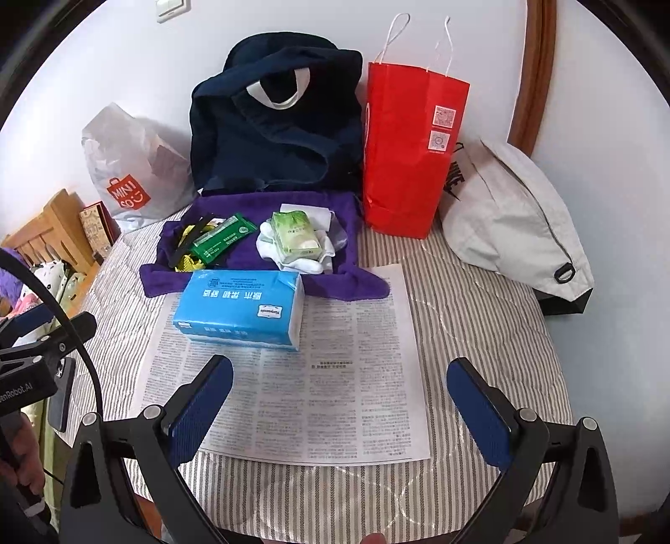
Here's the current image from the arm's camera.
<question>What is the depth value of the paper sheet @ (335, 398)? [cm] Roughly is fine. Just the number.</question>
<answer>27</answer>
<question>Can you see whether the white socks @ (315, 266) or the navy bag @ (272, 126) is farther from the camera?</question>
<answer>navy bag</answer>
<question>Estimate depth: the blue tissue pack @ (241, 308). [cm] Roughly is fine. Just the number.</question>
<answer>28</answer>
